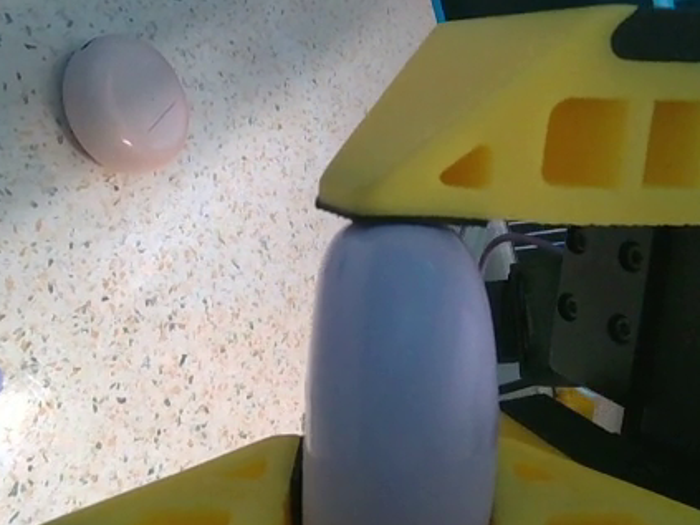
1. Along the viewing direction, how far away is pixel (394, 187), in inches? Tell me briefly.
Pixel (394, 187) has a depth from the camera of 2.8 inches.
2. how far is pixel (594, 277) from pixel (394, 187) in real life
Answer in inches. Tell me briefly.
The segment joining pixel (394, 187) and pixel (594, 277) has a length of 3.4 inches.
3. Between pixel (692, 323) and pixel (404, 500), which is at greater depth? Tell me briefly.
Of the pair pixel (692, 323) and pixel (404, 500), the one farther out is pixel (692, 323).
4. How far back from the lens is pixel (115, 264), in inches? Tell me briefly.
The estimated depth of pixel (115, 264) from the camera is 9.2 inches.
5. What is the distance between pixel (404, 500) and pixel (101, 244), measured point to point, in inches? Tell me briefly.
The distance from pixel (404, 500) to pixel (101, 244) is 7.6 inches.
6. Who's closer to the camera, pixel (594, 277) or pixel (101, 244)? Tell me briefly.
Between pixel (594, 277) and pixel (101, 244), the lens is nearest to pixel (594, 277).
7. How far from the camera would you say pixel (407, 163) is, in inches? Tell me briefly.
In camera coordinates, pixel (407, 163) has a depth of 2.8 inches.
